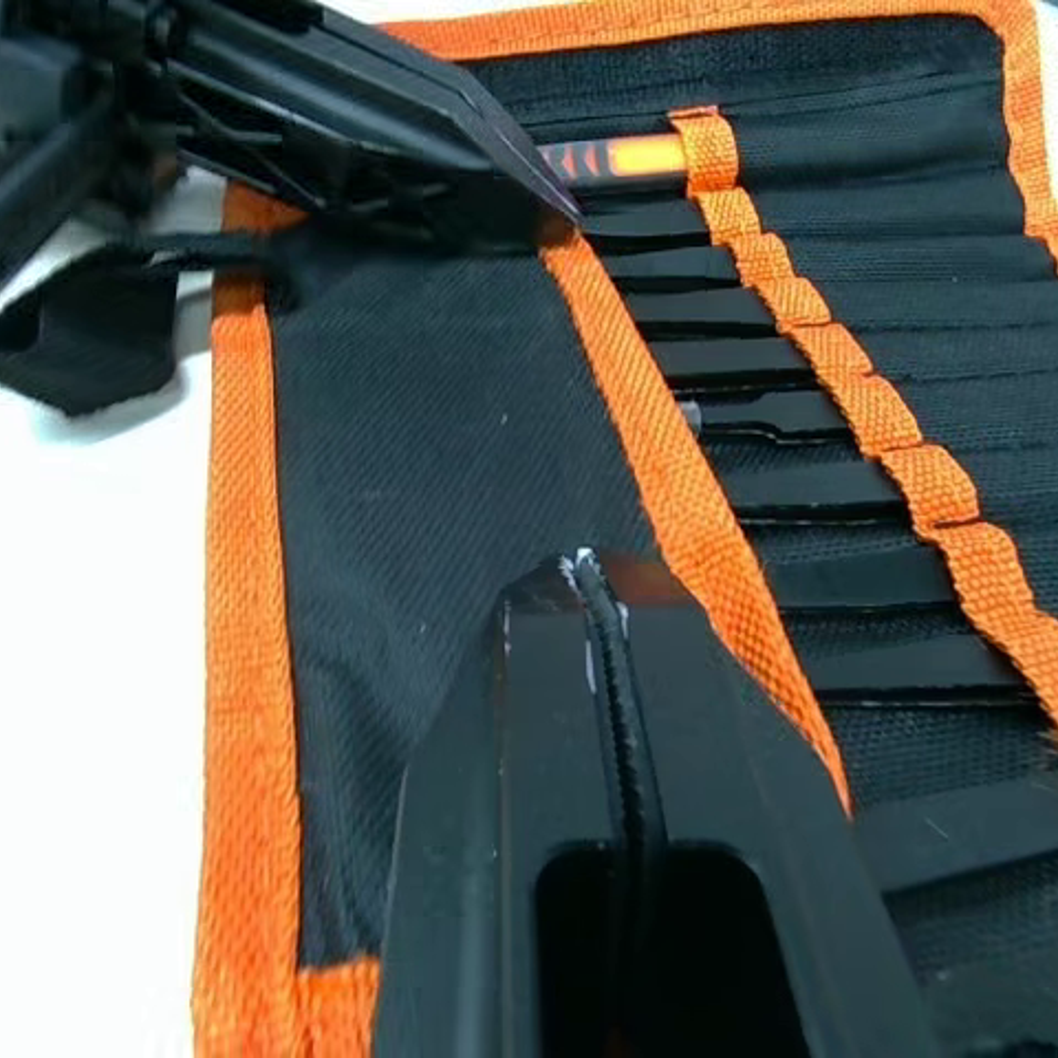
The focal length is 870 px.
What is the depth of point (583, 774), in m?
0.060
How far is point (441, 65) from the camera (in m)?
0.150
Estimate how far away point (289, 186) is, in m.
0.152
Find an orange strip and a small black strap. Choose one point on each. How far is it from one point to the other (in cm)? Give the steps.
Orange strip: pixel (702, 541), depth ≈ 11.7 cm
Small black strap: pixel (84, 342), depth ≈ 13.6 cm
Difference across the image ≈ 9.8 cm
Depth difference = 13.6 − 11.7 = 1.9 cm
Straight-line distance = √(difference across the image² + depth difference²) = √(9.8² + 1.9²) = 10.0 cm
